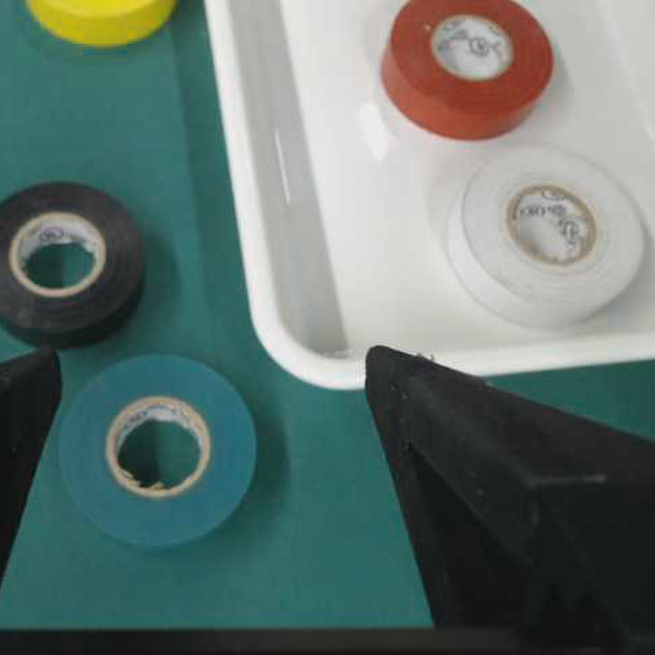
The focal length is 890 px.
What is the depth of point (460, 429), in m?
0.108
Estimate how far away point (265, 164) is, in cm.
36.0
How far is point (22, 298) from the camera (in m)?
0.334
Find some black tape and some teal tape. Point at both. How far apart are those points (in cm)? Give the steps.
Black tape: at (4, 292), depth ≈ 33.4 cm
Teal tape: at (216, 470), depth ≈ 31.5 cm
Difference across the image ≈ 10.3 cm
Depth difference = 33.4 - 31.5 = 1.9 cm
Total distance = √(difference across the image² + depth difference²) = √(10.3² + 1.9²) = 10.5 cm
